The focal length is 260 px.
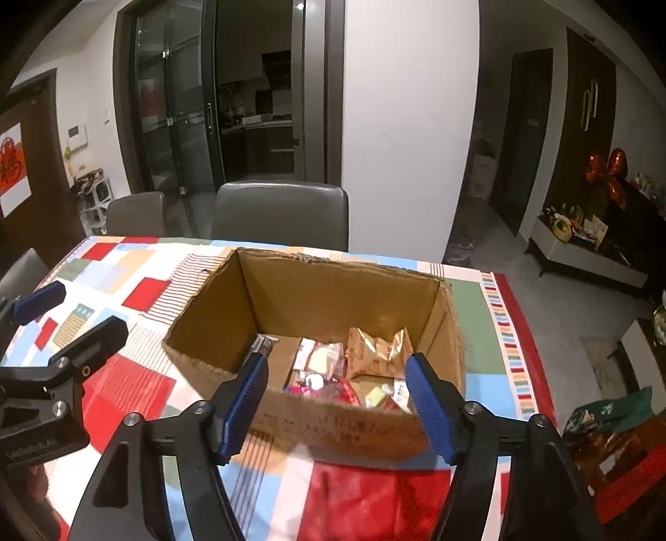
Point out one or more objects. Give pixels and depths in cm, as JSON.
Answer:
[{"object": "gold-orange snack packet", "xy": [374, 354], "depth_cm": 27.3}]

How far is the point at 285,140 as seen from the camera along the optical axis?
275.5 cm

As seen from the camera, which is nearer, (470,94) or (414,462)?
(414,462)

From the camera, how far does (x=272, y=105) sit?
2.836 meters

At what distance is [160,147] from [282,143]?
6.064ft

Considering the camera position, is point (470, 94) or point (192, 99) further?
point (192, 99)

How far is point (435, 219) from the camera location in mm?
1220

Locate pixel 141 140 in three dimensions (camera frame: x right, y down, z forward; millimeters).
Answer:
(-1376, -1027, 1187)

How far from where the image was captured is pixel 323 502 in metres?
0.198

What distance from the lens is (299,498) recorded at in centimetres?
20.0

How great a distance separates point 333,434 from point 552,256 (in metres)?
2.211

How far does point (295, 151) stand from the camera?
52.83 inches

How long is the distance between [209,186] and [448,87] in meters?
1.467

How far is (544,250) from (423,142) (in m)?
1.489

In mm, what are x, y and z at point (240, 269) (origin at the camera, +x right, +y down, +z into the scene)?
(-112, -21, 284)

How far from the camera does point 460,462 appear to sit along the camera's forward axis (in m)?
0.057

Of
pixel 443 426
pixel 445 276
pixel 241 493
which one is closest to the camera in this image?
pixel 443 426

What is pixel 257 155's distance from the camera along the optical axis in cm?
290.5
